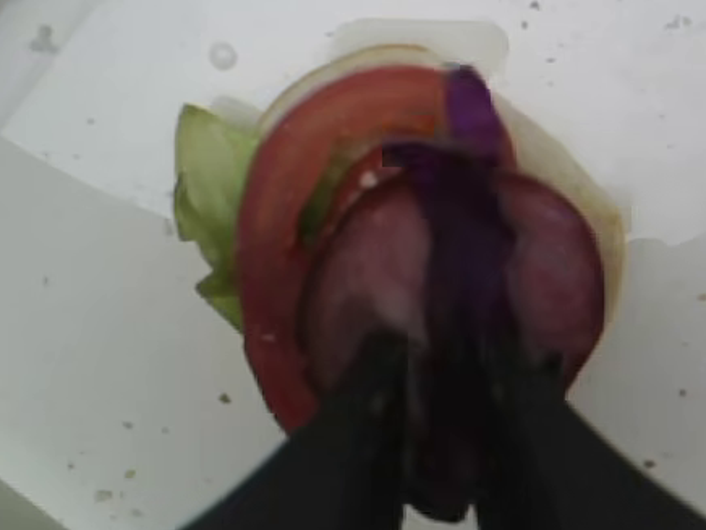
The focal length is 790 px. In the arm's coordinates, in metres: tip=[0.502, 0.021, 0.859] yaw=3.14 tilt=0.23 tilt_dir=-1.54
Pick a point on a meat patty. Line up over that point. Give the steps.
Meat patty: pixel (556, 277)
Spot straight below the gripper: (440, 283)
Gap right in the picture ≈ 0.022 m
Gap up in the picture ≈ 0.009 m
Picture right, in the arm's axes = (cos(yaw), sin(yaw)) = (cos(3.14), sin(3.14)) = (-1.000, 0.002)
Picture up, in the arm's axes = (-sin(yaw), cos(yaw)) = (-0.002, -1.000)
Move = gap right · picture right + gap up · picture up = 0.022 · (-1.000, 0.002) + 0.009 · (-0.002, -1.000) = (-0.022, -0.009) m
New position = tip + move = (0.502, 0.021) + (-0.022, -0.009) = (0.480, 0.012) m
Distance to move = √((-0.022)² + (-0.009)²) = 0.024 m
Lined up before the move (within 0.02 m)? 0.024 ≥ 0.02, so no
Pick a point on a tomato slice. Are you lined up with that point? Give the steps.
Tomato slice: pixel (280, 227)
Spot straight below the gripper: (440, 283)
Gap right in the picture ≈ -0.031 m
Gap up in the picture ≈ 0.019 m
Picture right, in the arm's axes = (cos(yaw), sin(yaw)) = (cos(3.14), sin(3.14)) = (-1.000, 0.002)
Picture up, in the arm's axes = (-sin(yaw), cos(yaw)) = (-0.002, -1.000)
Move = gap right · picture right + gap up · picture up = -0.031 · (-1.000, 0.002) + 0.019 · (-0.002, -1.000) = (0.031, -0.019) m
New position = tip + move = (0.502, 0.021) + (0.031, -0.019) = (0.533, 0.002) m
Distance to move = √(0.031² + (-0.019)²) = 0.036 m
Lined up (within 0.02 m)? 0.036 ≥ 0.02, so no
